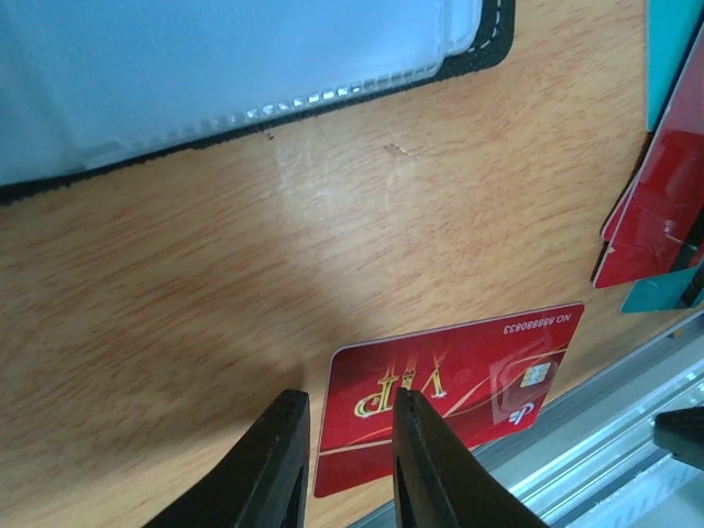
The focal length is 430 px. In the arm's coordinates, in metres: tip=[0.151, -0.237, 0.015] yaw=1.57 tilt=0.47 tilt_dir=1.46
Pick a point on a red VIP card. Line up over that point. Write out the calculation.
Red VIP card: pixel (656, 237)
Going straight down, the gripper lands at: (334, 386)
Offset right in the picture ≈ 0.104 m
Offset up in the picture ≈ 0.020 m
Picture right, in the arm's axes = (cos(yaw), sin(yaw)) = (cos(1.57), sin(1.57)) = (0.001, 1.000)
Picture up, in the arm's axes = (-sin(yaw), cos(yaw)) = (-1.000, 0.001)
Move = offset right · picture right + offset up · picture up = 0.104 · (0.001, 1.000) + 0.020 · (-1.000, 0.001) = (-0.020, 0.104) m
New position = tip + move = (0.151, -0.237) + (-0.020, 0.104) = (0.131, -0.133) m
Distance to move = √((-0.020)² + 0.104²) = 0.106 m
Lined up already (within 0.02 m)? 0.106 ≥ 0.02, so no
